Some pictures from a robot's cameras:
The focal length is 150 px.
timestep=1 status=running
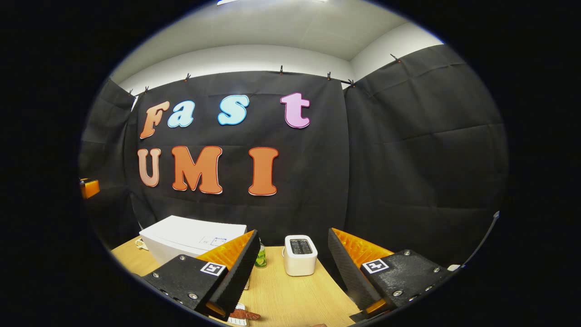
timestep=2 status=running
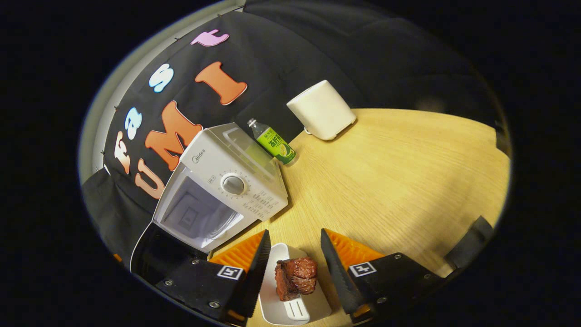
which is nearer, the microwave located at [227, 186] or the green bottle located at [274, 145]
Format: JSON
{"result": "microwave"}
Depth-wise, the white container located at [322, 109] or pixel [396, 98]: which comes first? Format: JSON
{"result": "white container located at [322, 109]"}
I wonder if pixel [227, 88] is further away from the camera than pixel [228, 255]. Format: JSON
{"result": true}
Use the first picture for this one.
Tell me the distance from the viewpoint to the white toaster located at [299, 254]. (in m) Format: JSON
{"result_m": 0.479}
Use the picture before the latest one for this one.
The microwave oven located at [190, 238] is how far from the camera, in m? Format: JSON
{"result_m": 0.386}
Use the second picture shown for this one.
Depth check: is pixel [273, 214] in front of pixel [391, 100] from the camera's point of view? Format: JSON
{"result": true}
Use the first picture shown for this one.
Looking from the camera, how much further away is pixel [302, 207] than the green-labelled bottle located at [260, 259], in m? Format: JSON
{"result_m": 0.334}
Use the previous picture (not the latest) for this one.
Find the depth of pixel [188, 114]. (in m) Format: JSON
{"result_m": 0.719}
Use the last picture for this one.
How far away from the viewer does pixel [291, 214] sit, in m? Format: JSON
{"result_m": 0.281}
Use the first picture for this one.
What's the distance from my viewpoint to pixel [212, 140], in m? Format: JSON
{"result_m": 0.740}
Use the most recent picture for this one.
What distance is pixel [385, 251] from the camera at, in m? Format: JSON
{"result_m": 0.107}
